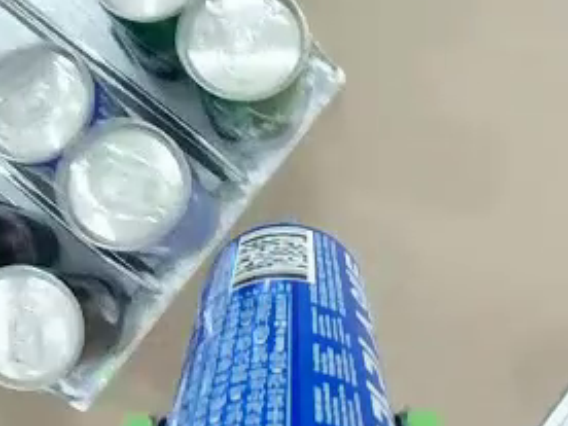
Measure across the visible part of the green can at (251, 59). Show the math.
Real size: about 5.1 cm
Opposite edges: (180, 59), (307, 59)
Apparent size = 307 - 180 = 127 px
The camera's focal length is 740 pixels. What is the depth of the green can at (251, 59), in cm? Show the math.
Distance from the camera = focal length * real size / apparent size = 740 * 5.1 / 127 = 29.7 cm
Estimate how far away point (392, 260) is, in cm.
42.5
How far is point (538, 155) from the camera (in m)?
0.432
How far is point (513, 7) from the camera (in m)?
0.440
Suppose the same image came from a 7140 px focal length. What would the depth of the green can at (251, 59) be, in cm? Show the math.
Distance from the camera = focal length * real size / apparent size = 7140 * 5.1 / 127 = 286.7 cm
